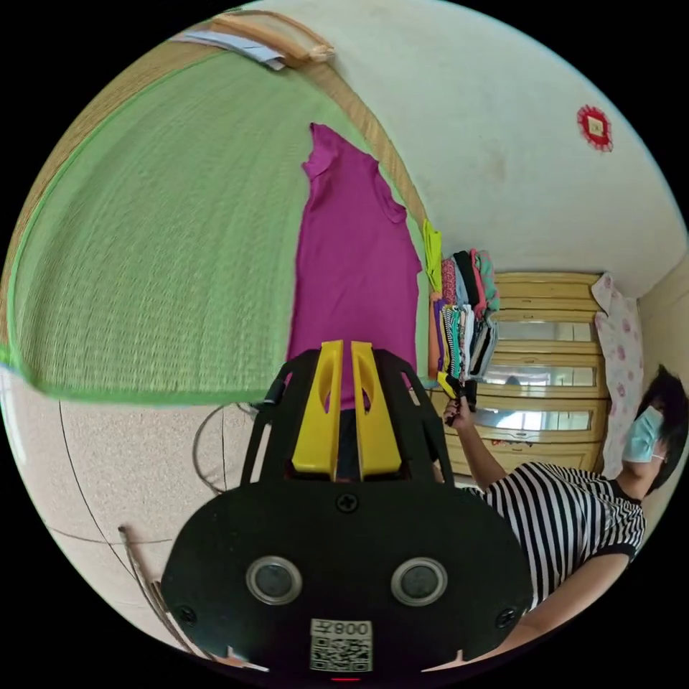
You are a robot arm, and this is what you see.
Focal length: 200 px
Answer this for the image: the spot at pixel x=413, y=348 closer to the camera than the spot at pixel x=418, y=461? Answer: no
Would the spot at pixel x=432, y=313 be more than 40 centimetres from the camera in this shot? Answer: yes
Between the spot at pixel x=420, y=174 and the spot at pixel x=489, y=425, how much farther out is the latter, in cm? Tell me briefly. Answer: The spot at pixel x=489, y=425 is farther by 76.7 centimetres.
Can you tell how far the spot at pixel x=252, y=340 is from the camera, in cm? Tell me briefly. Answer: About 23.3 centimetres from the camera.
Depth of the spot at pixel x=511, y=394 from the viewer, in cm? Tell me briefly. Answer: Somewhere near 136.3 centimetres.
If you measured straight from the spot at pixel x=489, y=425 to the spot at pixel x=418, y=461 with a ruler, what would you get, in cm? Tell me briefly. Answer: Around 195.0 centimetres.
